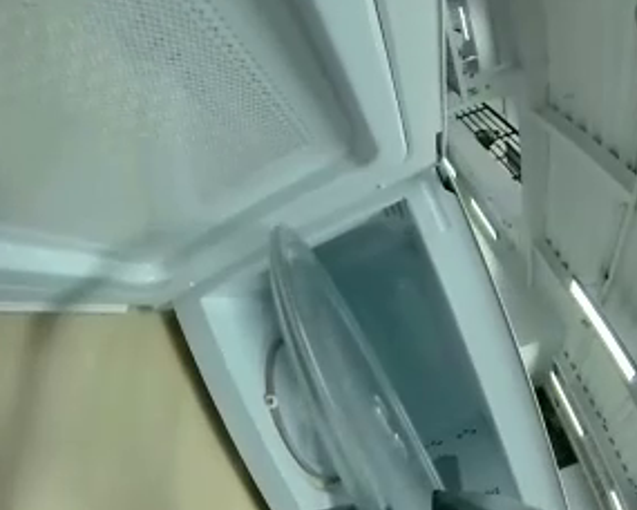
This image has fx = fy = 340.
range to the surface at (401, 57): 0.4 ft.
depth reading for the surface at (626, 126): 6.3 ft.
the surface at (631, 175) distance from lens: 6.6 ft.
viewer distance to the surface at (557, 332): 11.6 ft.
